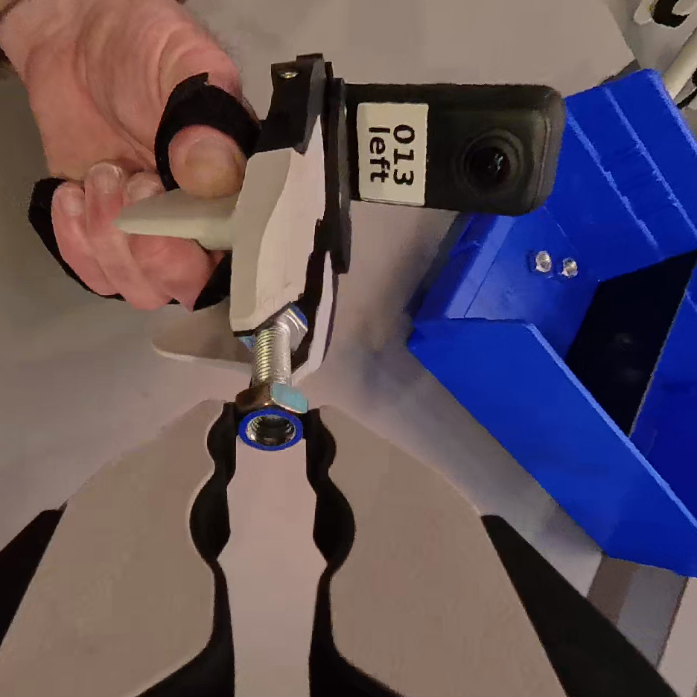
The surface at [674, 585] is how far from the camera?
Approximately 55.2cm.
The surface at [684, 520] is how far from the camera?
Approximately 38.8cm.
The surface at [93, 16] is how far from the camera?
Approximately 23.4cm.
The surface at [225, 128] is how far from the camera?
Approximately 18.7cm.
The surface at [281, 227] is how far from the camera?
Approximately 16.1cm.
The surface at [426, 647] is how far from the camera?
Approximately 7.0cm.
